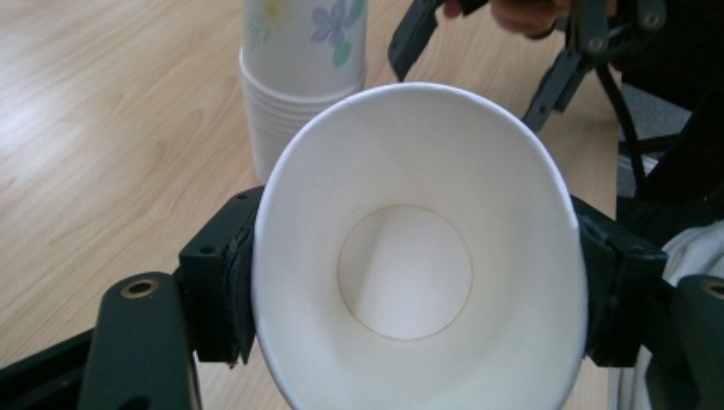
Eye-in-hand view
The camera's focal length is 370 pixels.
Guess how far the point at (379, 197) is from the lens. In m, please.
0.117 m
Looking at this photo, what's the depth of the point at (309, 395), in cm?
7.2 cm
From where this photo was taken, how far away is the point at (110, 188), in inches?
10.1 in
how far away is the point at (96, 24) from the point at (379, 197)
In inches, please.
15.2 in
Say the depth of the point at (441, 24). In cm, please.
43.1 cm
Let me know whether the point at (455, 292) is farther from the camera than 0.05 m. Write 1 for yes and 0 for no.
1
